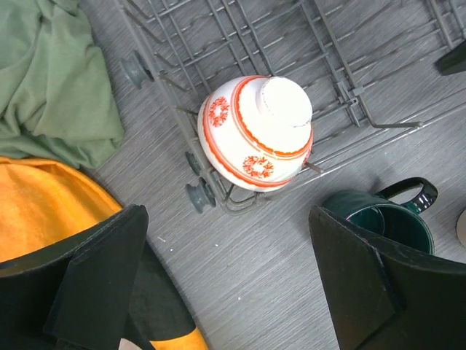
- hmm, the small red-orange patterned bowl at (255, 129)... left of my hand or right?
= right
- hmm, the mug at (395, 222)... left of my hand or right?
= right
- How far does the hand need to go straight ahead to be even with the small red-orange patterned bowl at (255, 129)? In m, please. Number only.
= 0.091
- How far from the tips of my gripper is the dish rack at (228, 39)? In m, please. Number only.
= 0.224
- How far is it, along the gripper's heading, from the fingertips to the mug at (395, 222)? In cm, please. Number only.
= 6.4
